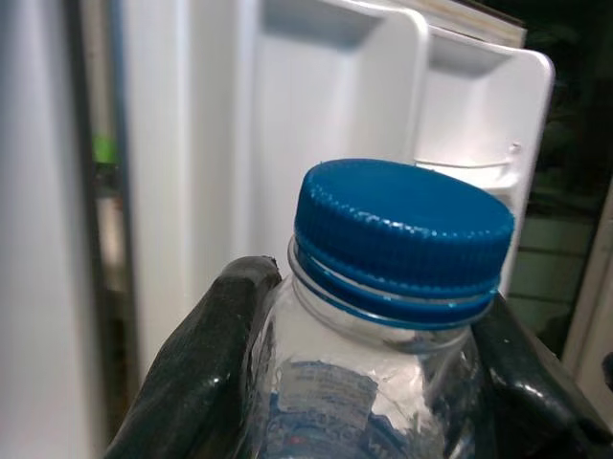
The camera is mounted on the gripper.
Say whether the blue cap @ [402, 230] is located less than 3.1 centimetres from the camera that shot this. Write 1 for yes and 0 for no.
0
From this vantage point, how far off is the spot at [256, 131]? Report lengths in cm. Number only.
28.7
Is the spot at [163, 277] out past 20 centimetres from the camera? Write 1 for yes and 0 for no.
1
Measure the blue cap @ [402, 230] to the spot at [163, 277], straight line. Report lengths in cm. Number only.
25.7
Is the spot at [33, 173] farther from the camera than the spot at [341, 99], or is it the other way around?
spot at [341, 99]
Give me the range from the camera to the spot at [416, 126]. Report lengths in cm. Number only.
29.3
